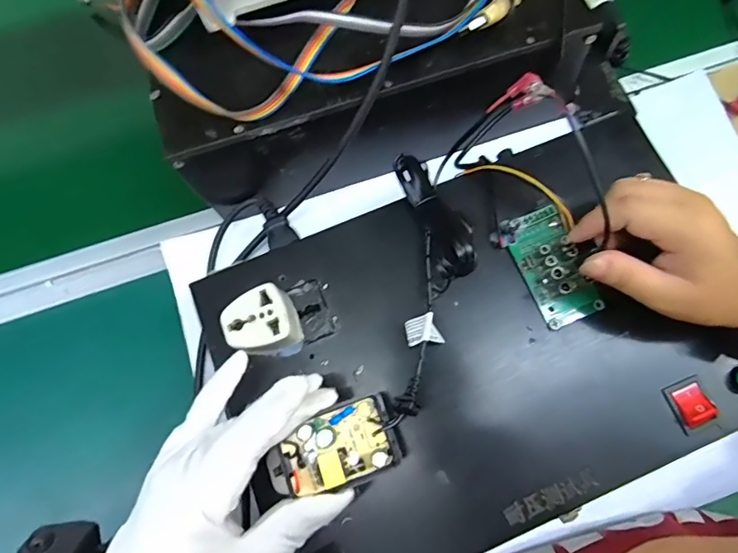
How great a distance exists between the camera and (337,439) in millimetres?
248

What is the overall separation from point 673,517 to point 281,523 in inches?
9.64

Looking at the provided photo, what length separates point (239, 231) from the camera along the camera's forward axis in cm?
41.7

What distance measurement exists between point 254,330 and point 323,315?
4.8cm

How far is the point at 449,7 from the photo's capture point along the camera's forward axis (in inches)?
12.84

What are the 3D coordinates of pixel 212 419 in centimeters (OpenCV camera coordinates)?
(-8.5, 7.9, 26.8)

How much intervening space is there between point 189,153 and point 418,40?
0.533ft

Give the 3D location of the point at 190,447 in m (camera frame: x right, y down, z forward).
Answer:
(-0.085, 0.083, 0.236)

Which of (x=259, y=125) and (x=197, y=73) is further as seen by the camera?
(x=197, y=73)

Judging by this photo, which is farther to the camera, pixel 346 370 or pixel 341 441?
pixel 346 370

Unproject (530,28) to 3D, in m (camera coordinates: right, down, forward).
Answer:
(0.109, -0.166, 0.309)

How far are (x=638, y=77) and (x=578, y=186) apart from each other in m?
0.153

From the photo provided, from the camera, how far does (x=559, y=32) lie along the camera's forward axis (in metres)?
0.301

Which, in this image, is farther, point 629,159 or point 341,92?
point 629,159

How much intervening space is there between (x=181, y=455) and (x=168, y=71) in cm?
22.8

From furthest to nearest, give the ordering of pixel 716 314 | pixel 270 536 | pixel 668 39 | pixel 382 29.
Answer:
1. pixel 668 39
2. pixel 382 29
3. pixel 716 314
4. pixel 270 536

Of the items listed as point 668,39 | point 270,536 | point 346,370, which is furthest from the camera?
point 668,39

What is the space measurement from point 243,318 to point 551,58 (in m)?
0.269

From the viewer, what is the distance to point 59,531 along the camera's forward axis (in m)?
0.261

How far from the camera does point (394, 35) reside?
0.283 metres

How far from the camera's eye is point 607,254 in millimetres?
257

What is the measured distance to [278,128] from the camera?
308 millimetres

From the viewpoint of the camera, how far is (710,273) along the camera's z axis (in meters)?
0.237
